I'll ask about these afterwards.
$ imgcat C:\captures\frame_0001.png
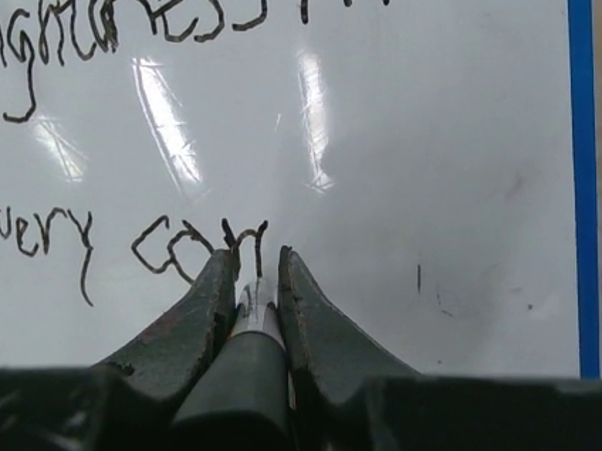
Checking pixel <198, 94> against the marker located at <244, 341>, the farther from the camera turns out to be pixel <198, 94>.
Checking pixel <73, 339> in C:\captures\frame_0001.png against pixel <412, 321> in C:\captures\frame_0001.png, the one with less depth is pixel <412, 321> in C:\captures\frame_0001.png.
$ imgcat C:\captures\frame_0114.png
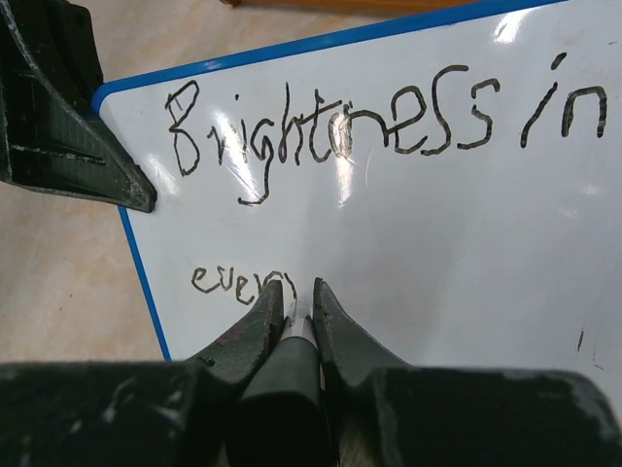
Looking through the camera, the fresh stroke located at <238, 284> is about 22 centimeters away.
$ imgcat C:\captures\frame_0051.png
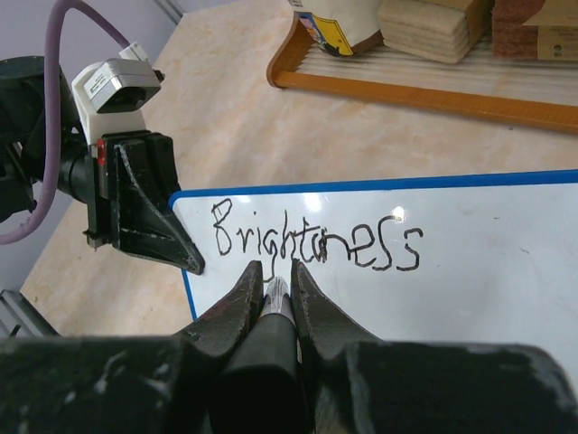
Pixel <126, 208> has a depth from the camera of 30 centimeters.
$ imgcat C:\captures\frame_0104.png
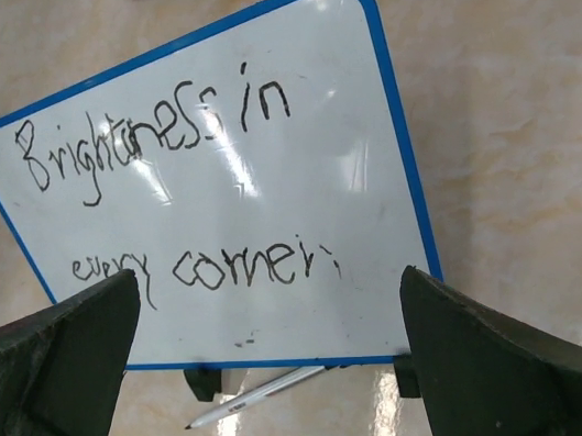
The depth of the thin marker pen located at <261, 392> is 32 centimeters.
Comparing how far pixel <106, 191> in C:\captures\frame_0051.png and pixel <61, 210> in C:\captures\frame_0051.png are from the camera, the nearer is pixel <106, 191> in C:\captures\frame_0051.png.
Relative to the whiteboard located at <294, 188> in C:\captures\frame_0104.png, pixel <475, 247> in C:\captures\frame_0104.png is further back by 5 centimeters.
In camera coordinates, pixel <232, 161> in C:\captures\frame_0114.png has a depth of 20 centimeters.
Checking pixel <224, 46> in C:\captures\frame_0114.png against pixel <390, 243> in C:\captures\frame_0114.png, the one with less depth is pixel <390, 243> in C:\captures\frame_0114.png.
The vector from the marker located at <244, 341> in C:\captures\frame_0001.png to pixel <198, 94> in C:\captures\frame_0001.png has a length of 12 centimeters.
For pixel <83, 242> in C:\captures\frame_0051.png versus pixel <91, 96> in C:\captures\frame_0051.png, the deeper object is pixel <83, 242> in C:\captures\frame_0051.png.
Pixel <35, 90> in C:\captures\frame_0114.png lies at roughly 20 centimeters from the camera.
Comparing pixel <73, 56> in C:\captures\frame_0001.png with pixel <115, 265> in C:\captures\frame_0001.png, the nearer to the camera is pixel <73, 56> in C:\captures\frame_0001.png.
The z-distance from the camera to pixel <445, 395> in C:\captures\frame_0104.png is 11 centimeters.
